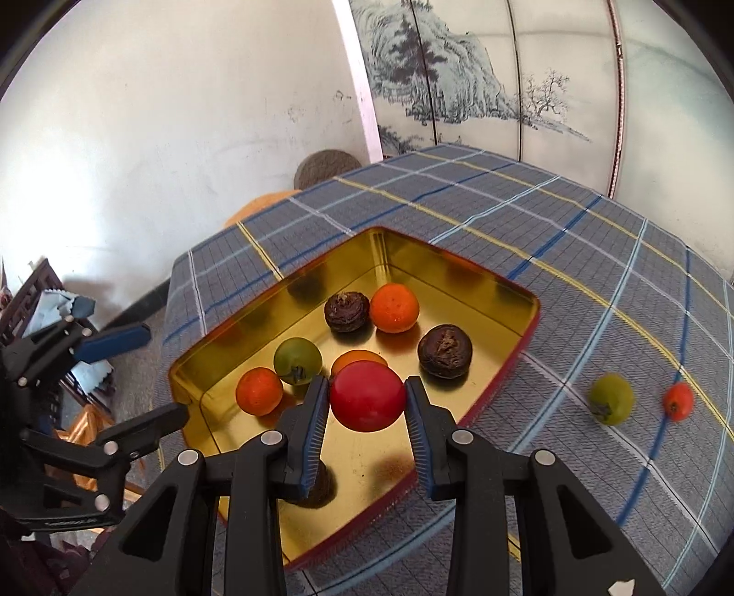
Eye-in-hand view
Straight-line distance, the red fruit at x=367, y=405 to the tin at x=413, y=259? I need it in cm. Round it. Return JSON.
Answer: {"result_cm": 18}
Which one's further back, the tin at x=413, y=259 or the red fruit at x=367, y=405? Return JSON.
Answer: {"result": "tin"}
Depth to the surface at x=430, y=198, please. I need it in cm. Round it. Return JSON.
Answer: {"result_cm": 40}
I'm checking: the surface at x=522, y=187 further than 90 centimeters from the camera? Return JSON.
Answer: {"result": false}
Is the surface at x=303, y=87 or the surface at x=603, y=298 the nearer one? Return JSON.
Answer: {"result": "surface at x=603, y=298"}
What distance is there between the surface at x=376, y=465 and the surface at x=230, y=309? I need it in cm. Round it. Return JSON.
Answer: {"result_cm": 23}
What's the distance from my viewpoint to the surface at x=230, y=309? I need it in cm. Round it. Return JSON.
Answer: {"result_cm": 30}
